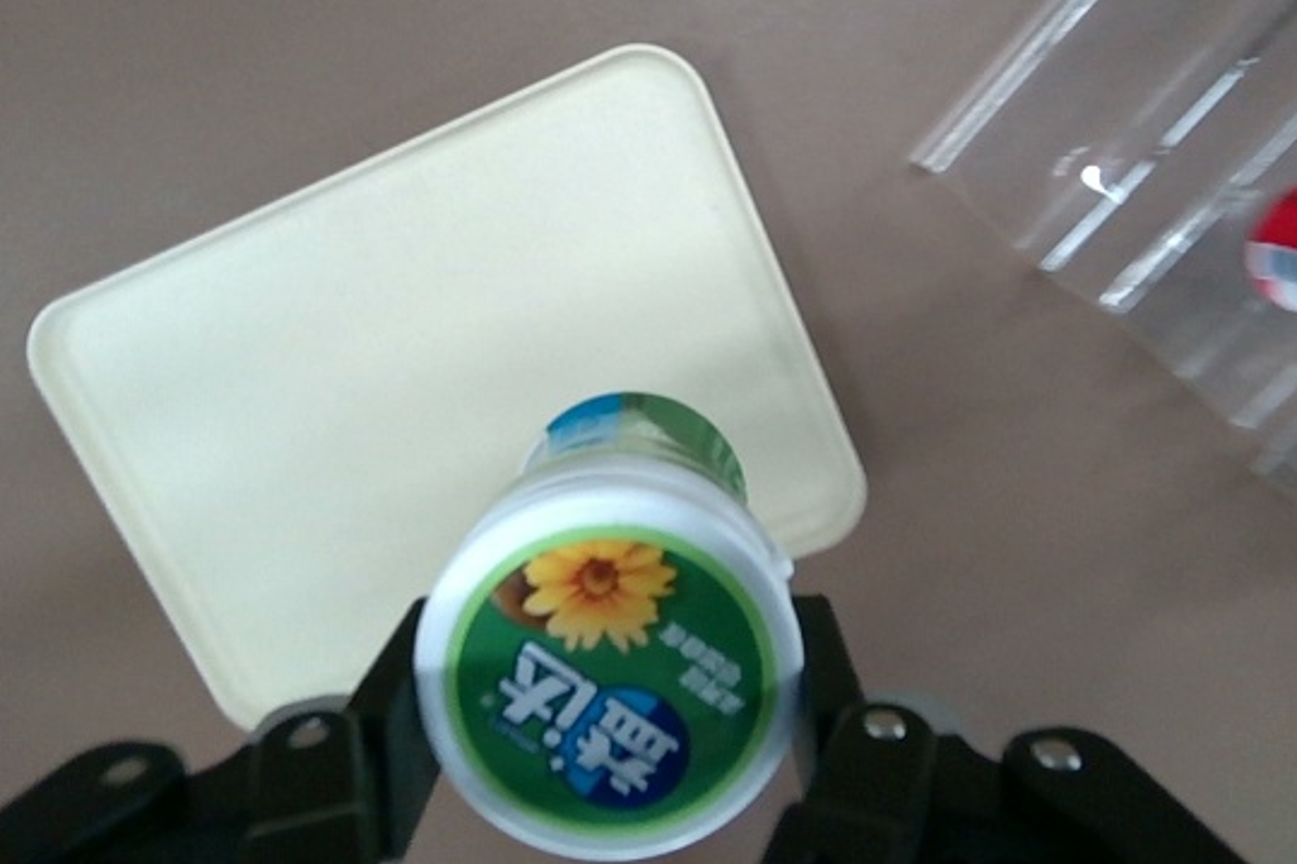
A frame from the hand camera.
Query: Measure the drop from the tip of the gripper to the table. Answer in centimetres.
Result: About 30.7 cm.
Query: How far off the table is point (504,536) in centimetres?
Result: About 33.4 cm.
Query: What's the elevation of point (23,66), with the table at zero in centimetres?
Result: About 0.0 cm.
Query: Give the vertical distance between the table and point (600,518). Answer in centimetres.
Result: About 33.3 cm.
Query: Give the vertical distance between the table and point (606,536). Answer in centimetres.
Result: About 33.4 cm.
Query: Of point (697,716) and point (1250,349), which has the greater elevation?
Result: Point (697,716).
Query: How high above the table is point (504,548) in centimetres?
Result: About 33.4 cm.
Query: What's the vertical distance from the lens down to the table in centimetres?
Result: About 44.8 cm.
